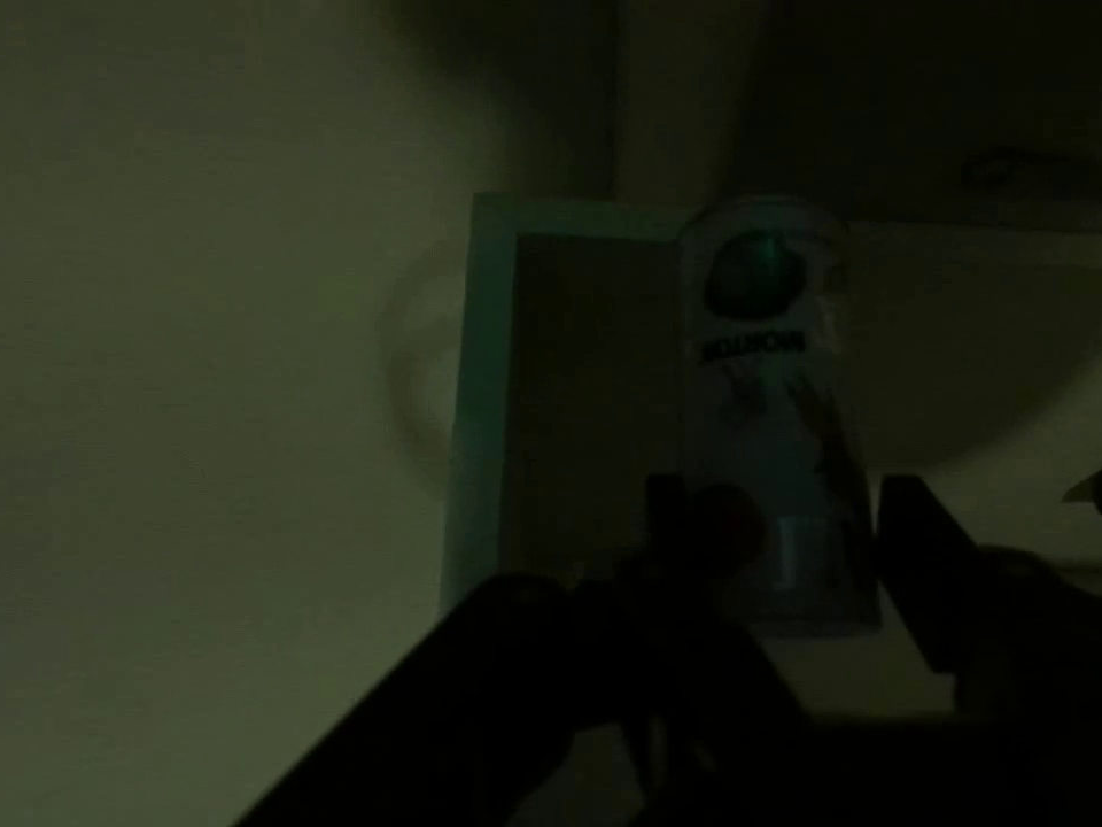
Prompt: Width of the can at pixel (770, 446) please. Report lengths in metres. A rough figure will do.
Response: 0.03m

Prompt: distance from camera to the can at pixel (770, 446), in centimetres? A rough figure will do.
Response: 16cm

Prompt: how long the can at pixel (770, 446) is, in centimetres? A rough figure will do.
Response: 9cm

